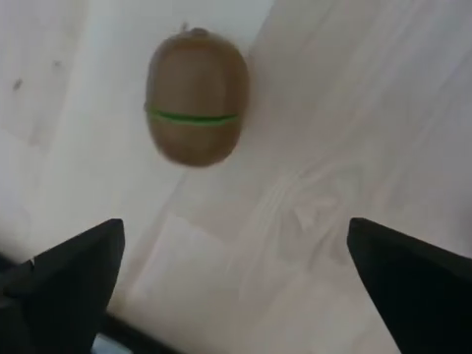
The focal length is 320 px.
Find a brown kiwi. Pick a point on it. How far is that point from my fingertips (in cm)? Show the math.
Where the fingertips would meet: pixel (239, 235), depth ≈ 11.0 cm
Brown kiwi: pixel (198, 96), depth ≈ 13.8 cm
Ahead = object depth - fingertip depth = 13.8 - 11.0 = 2.8 cm
Right of the fingertips ≈ -1.5 cm
Down from the fingertips ≈ -5.5 cm
Distance = √(ahead² + right² + down²) = √(2.8² + (-1.5)² + (-5.5)²) = 6.4 cm
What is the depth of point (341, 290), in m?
0.213
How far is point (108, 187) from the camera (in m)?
0.220
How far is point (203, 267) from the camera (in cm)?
22.9
